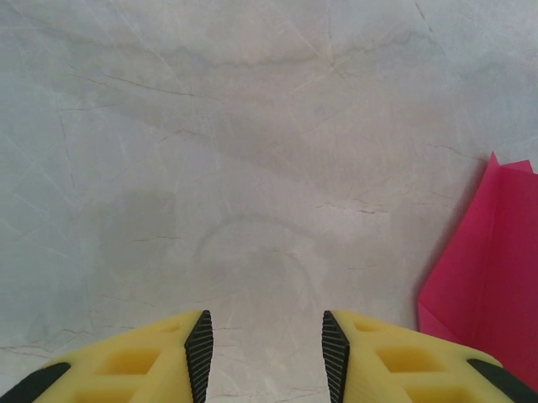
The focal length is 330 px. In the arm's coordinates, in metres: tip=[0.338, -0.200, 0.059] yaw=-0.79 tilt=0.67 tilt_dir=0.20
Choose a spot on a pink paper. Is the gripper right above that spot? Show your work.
Pink paper: at (479, 295)
Where the gripper would land: (224, 300)
Offset right in the picture: about 0.144 m
Offset up in the picture: about -0.009 m
Picture right, in the arm's axes = (cos(yaw), sin(yaw)) = (cos(-0.79), sin(-0.79)) = (0.704, -0.710)
Picture up, in the arm's axes = (-sin(yaw), cos(yaw)) = (0.710, 0.704)
Move = offset right * picture right + offset up * picture up = 0.144 * (0.704, -0.710) + (-0.009) * (0.710, 0.704) = (0.095, -0.109) m
New position = tip + move = (0.338, -0.200) + (0.095, -0.109) = (0.433, -0.309) m
Length of the move = sqrt(0.095^2 + (-0.109)^2) = 0.145 m
Lined up (within 0.02 m)? 0.145 >= 0.02, so no
